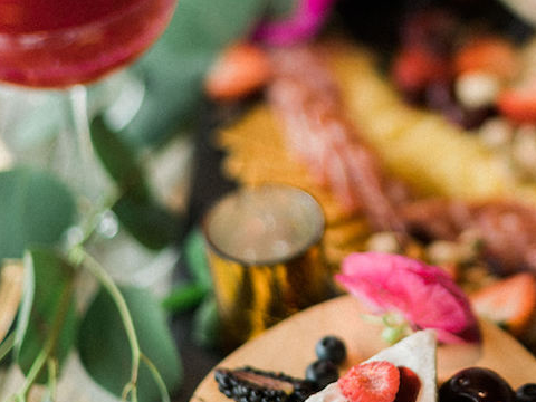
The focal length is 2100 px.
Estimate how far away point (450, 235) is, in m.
1.010
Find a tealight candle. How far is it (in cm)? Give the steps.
Location: (264, 258)
Edge pixels: (246, 342), (279, 184)
Apparent size = √((279 - 246)² + (342 - 184)²) = 161 px
Actual size ≈ 6.9 cm
Distance from the camera = focal length × actual size / apparent size = 2100 × 6.9 / 161 = 90.0 cm
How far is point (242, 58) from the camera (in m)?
1.135
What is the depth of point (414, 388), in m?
0.818
